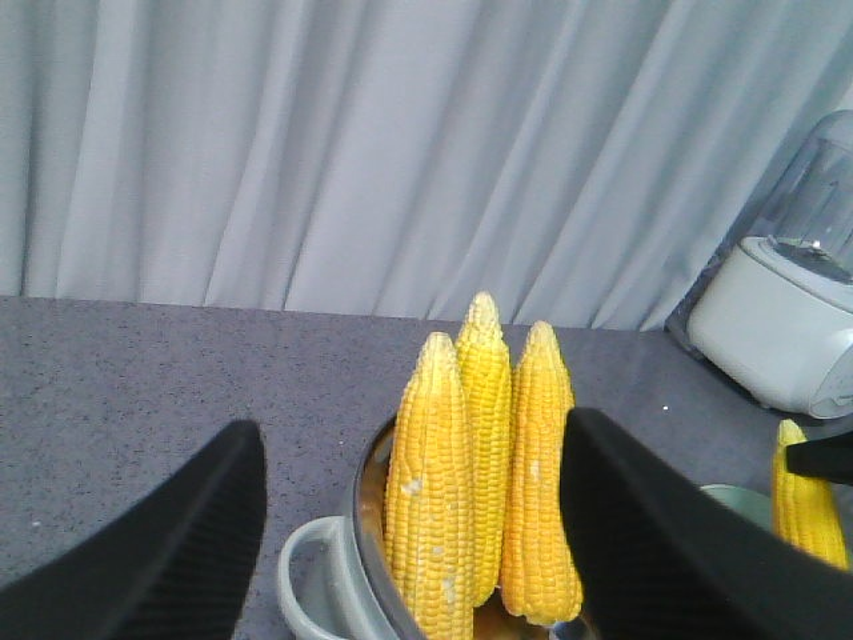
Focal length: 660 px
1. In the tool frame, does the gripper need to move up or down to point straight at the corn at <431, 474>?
down
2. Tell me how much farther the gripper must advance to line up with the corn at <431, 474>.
approx. 186 millimeters
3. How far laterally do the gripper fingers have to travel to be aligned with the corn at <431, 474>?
right 13 millimeters
